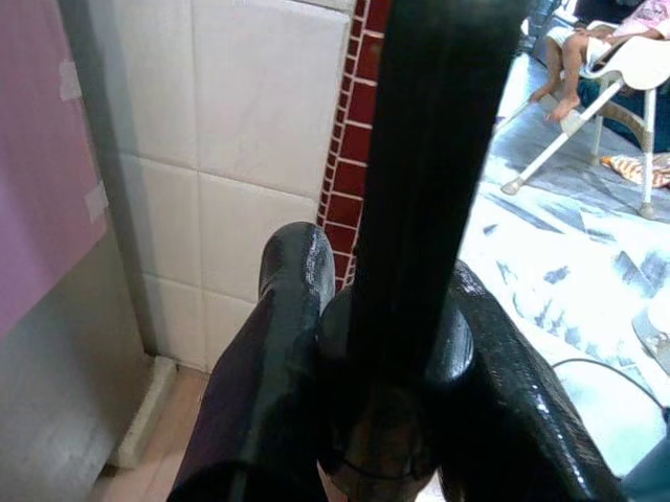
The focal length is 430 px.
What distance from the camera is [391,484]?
0.230 ft

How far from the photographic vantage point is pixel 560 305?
1.250 m

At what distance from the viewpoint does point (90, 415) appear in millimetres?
599

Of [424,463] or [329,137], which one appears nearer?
[424,463]

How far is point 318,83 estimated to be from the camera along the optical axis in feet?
1.566

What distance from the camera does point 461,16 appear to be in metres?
0.050

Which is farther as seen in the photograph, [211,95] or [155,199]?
[155,199]

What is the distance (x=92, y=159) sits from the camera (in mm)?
471

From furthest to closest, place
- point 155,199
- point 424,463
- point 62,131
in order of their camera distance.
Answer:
1. point 155,199
2. point 62,131
3. point 424,463

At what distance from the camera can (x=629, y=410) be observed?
1.004 m

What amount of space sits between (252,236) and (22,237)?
0.976 feet

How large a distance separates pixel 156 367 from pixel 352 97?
2.121 ft

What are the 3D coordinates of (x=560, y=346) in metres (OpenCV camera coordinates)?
(0.593, 0.257, 1.123)

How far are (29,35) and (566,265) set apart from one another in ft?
4.888

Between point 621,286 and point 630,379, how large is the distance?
402 mm

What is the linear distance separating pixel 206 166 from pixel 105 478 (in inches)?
22.47

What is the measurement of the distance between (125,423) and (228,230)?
0.387 metres

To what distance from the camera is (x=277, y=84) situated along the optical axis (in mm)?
488

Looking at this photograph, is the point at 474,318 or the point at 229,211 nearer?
the point at 474,318

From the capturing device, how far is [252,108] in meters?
0.512

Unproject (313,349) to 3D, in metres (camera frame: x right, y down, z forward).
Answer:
(-0.004, 0.015, 0.065)

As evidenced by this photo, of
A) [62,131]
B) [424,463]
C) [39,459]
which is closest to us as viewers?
[424,463]

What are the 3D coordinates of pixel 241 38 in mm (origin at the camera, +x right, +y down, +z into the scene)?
(-105, -233, 465)
